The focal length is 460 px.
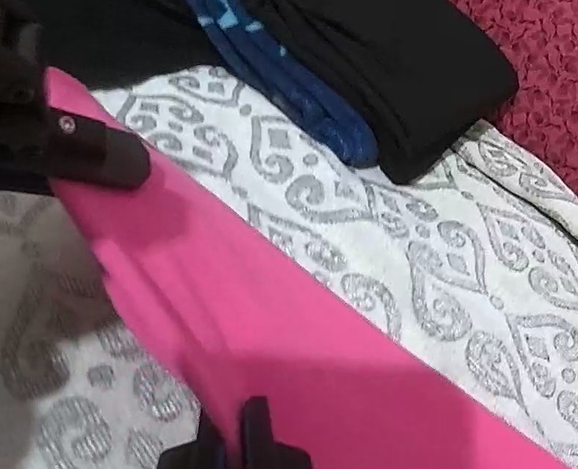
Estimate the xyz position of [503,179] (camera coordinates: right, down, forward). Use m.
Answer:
(0.185, -0.052, 0.359)

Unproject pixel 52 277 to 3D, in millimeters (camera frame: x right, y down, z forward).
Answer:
(-96, 15, 167)

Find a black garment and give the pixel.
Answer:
(363, 38)

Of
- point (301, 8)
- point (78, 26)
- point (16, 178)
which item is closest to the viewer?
point (16, 178)

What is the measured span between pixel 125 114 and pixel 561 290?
0.33m

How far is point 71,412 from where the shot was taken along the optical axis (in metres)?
0.13

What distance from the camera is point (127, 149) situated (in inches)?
5.08

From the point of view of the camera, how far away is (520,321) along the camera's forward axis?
262mm

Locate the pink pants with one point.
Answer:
(326,422)

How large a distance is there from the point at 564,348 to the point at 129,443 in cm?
26.4

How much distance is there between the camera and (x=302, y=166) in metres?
0.29

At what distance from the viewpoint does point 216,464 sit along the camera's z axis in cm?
8.5

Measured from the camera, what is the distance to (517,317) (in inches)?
10.38

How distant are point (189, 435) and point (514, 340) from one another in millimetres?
207

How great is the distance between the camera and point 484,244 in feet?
0.98

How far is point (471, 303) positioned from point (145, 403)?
0.672ft

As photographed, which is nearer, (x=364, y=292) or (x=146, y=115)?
(x=364, y=292)

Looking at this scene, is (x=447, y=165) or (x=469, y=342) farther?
(x=447, y=165)

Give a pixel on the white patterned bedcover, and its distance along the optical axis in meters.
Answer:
[511,274], 0.286 meters

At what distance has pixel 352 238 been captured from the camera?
0.25 m
